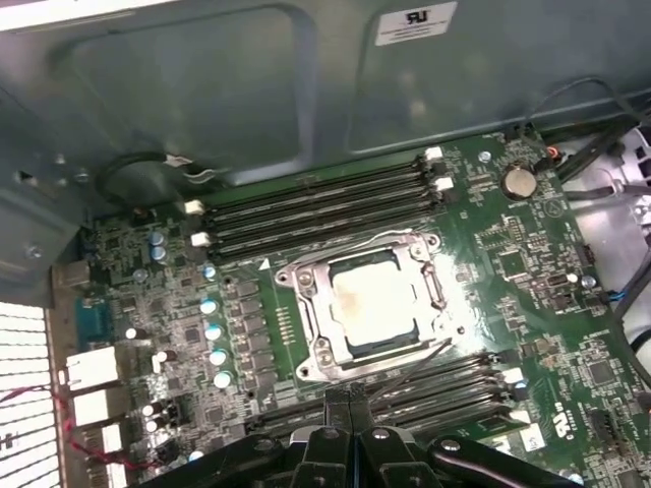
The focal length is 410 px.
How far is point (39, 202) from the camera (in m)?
0.167
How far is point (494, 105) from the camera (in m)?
0.240
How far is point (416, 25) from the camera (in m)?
0.158
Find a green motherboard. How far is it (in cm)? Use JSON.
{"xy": [451, 241], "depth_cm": 25.0}
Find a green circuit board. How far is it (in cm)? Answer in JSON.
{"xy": [512, 259], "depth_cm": 24.9}
